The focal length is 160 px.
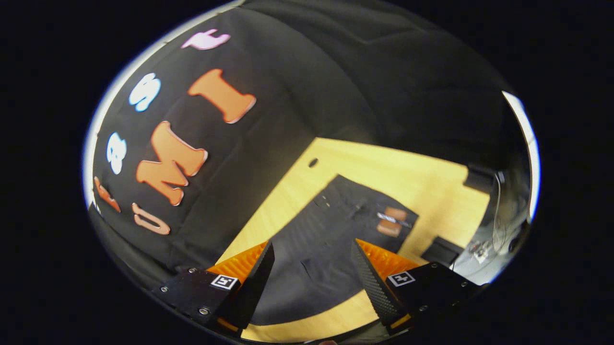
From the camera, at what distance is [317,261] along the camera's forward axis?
0.350 meters

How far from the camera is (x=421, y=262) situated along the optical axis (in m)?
0.194

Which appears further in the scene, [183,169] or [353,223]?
[183,169]

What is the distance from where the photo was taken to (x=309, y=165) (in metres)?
0.745

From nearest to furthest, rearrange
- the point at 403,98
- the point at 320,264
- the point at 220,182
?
the point at 320,264 → the point at 403,98 → the point at 220,182

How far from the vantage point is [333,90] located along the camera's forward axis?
25.03 inches

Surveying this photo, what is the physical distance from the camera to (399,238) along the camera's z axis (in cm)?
26.4

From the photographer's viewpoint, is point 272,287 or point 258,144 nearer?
point 272,287

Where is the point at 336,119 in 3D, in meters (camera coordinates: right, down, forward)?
(0.154, -0.343, 0.750)

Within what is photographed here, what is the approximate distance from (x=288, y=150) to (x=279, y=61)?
1.634ft

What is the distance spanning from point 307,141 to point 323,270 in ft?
2.144

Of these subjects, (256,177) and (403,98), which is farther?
(256,177)

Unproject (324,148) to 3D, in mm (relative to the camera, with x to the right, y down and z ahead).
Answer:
(86, -160, 756)

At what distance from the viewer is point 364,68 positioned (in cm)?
45.0

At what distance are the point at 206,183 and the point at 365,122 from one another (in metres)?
0.882

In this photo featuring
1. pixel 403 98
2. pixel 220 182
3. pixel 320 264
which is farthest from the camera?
pixel 220 182

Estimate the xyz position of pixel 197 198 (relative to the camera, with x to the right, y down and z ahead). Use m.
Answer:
(-0.528, 0.118, 0.590)

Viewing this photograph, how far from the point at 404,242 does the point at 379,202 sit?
13.9cm

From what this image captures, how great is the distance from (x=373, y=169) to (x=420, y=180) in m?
0.163

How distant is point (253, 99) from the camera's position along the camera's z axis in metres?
0.552

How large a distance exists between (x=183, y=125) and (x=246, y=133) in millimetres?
296

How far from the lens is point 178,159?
19.17 inches

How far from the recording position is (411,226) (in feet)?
0.863
